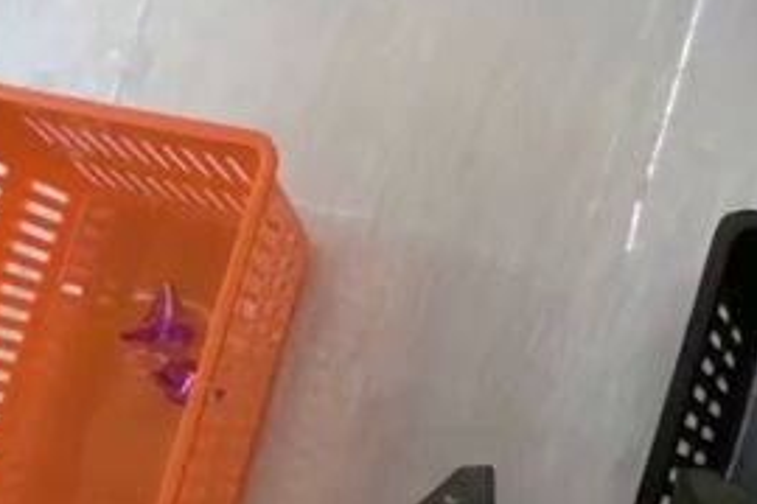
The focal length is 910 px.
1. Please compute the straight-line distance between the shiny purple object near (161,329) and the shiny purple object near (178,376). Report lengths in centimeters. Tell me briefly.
Around 1.7 centimetres, point to point.
